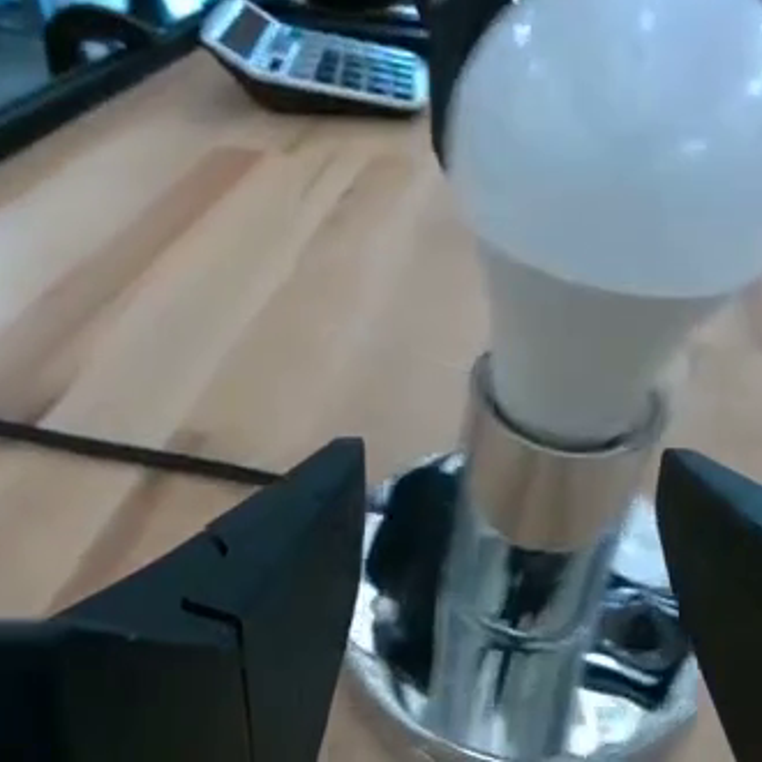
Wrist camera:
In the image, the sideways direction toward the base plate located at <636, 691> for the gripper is right.
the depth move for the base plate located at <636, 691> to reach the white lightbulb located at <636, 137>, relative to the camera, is closer
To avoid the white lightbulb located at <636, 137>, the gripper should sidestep left.
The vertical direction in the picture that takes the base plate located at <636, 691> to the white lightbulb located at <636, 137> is up.
